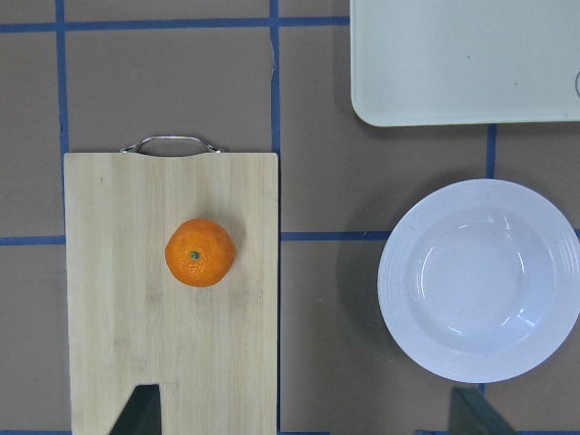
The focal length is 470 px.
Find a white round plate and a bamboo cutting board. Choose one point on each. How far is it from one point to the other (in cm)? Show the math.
White round plate: pixel (479, 272), depth ≈ 53.7 cm
Bamboo cutting board: pixel (142, 328), depth ≈ 54.8 cm
Difference in the image plane ≈ 39.1 cm
Depth difference = 54.8 − 53.7 = 1.1 cm
Total distance = √(difference in the image plane² + depth difference²) = √(39.1² + 1.1²) = 39.1 cm
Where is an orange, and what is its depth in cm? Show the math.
Position in the image: (200, 250)
Edges: (175, 277), (224, 229)
Apparent size = √((224 − 175)² + (277 − 229)²) = 69 px
Actual size ≈ 7.1 cm
Depth = focal length × actual size ÷ apparent size = 470 × 7.1 ÷ 69 = 48.4 cm
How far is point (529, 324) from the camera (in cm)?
52.8
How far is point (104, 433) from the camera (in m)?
0.558
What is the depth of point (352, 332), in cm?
55.5
